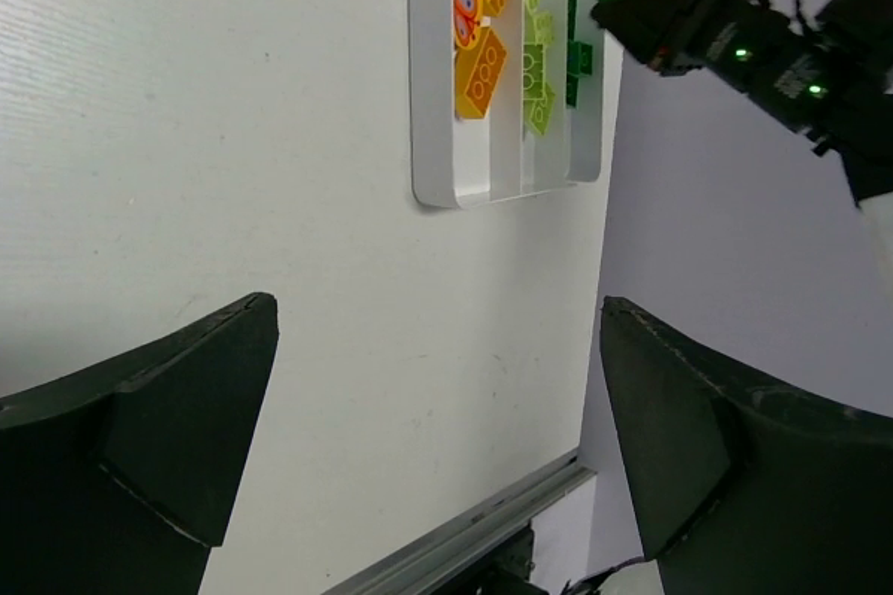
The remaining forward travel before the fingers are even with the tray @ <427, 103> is 251 mm.
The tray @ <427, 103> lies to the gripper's left.
